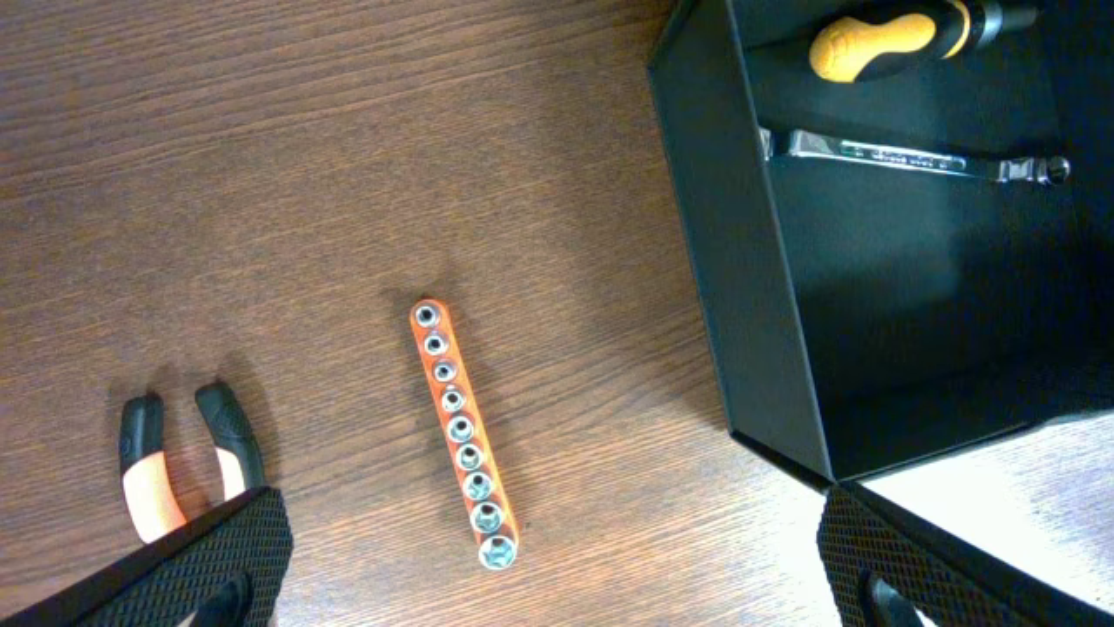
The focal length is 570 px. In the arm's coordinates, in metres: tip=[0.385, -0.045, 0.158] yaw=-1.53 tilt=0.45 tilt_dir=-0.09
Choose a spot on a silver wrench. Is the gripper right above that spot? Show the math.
Silver wrench: pixel (1046, 171)
Spot straight below the gripper: (534, 384)
Error right in the picture ≈ 0.250 m
Error up in the picture ≈ 0.104 m
Picture right, in the arm's axes = (cos(yaw), sin(yaw)) = (cos(-1.53), sin(-1.53)) = (0.041, -0.999)
Picture up, in the arm's axes = (-sin(yaw), cos(yaw)) = (0.999, 0.041)
Move = error right × picture right + error up × picture up = 0.250 × (0.041, -0.999) + 0.104 × (0.999, 0.041) = (0.114, -0.245) m
Goal = tip + move = (0.385, -0.045) + (0.114, -0.245) = (0.499, -0.290) m
Length of the move = √(0.114² + (-0.245)²) = 0.270 m
Lined up (within 0.02 m)? 0.270 ≥ 0.02, so no
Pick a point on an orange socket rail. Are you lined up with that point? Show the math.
Orange socket rail: pixel (430, 323)
Spot straight below the gripper: (534, 384)
Error right in the picture ≈ -0.045 m
Error up in the picture ≈ 0.029 m
Picture right, in the arm's axes = (cos(yaw), sin(yaw)) = (cos(-1.53), sin(-1.53)) = (0.041, -0.999)
Picture up, in the arm's axes = (-sin(yaw), cos(yaw)) = (0.999, 0.041)
Move = error right × picture right + error up × picture up = -0.045 × (0.041, -0.999) + 0.029 × (0.999, 0.041) = (0.027, 0.046) m
Goal = tip + move = (0.385, -0.045) + (0.027, 0.046) = (0.412, 0.001) m
Length of the move = √(0.027² + 0.046²) = 0.053 m
Lined up (within 0.02 m)? 0.053 ≥ 0.02, so no
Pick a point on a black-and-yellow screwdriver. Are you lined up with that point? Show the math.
Black-and-yellow screwdriver: pixel (899, 35)
Spot straight below the gripper: (534, 384)
Error right in the picture ≈ 0.155 m
Error up in the picture ≈ 0.153 m
Picture right, in the arm's axes = (cos(yaw), sin(yaw)) = (cos(-1.53), sin(-1.53)) = (0.041, -0.999)
Picture up, in the arm's axes = (-sin(yaw), cos(yaw)) = (0.999, 0.041)
Move = error right × picture right + error up × picture up = 0.155 × (0.041, -0.999) + 0.153 × (0.999, 0.041) = (0.159, -0.149) m
Goal = tip + move = (0.385, -0.045) + (0.159, -0.149) = (0.544, -0.194) m
Length of the move = √(0.159² + (-0.149)²) = 0.218 m
Lined up (within 0.02 m)? 0.218 ≥ 0.02, so no
